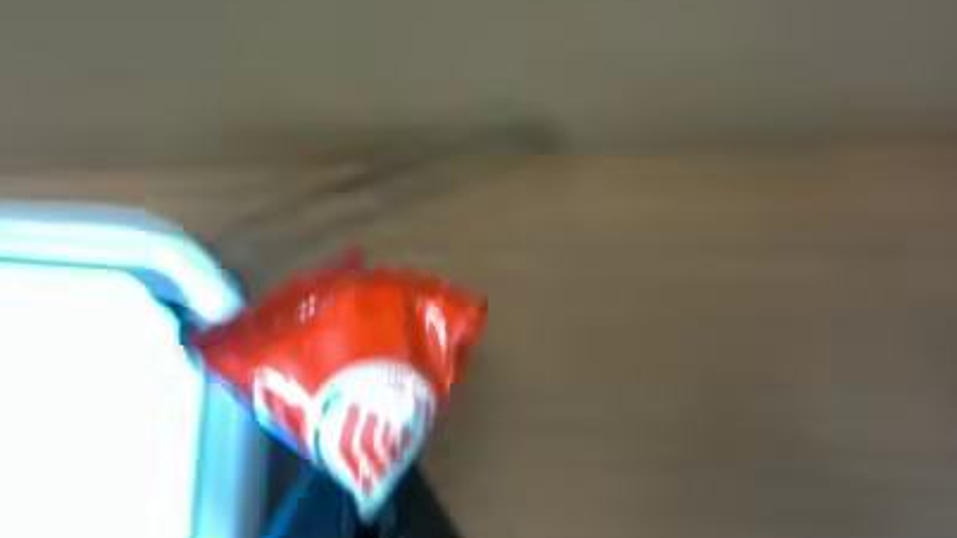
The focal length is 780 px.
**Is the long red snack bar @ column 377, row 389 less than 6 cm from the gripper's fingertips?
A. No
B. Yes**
B.

